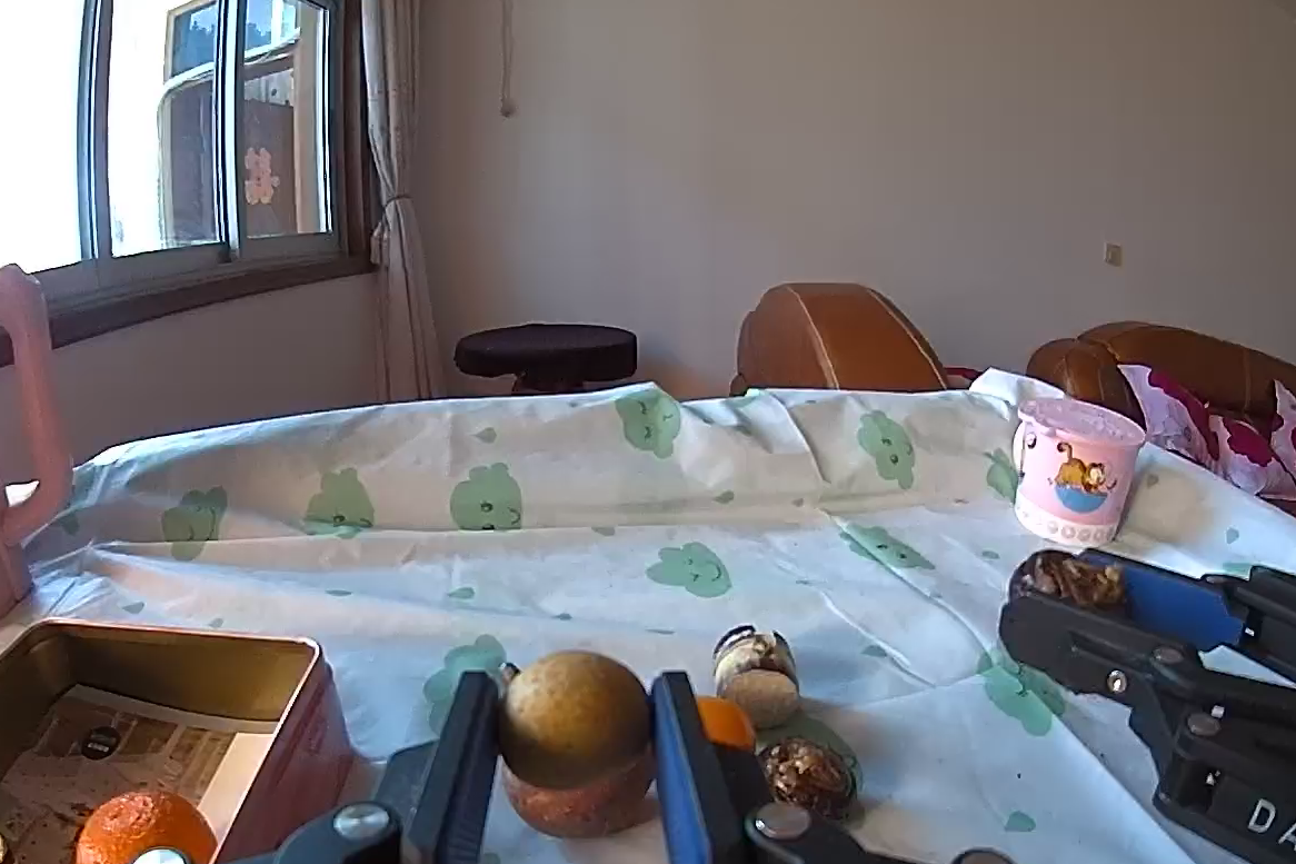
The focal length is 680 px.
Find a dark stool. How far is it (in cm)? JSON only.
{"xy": [548, 350], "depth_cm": 203.4}
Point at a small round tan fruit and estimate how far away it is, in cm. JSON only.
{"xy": [572, 717], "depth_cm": 10.8}
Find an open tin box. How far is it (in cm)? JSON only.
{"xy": [37, 651], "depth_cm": 22.2}
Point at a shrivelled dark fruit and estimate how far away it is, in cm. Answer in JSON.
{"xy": [806, 775], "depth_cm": 19.0}
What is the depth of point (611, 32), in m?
2.062
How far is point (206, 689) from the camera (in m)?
0.238
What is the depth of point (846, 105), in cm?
202.8
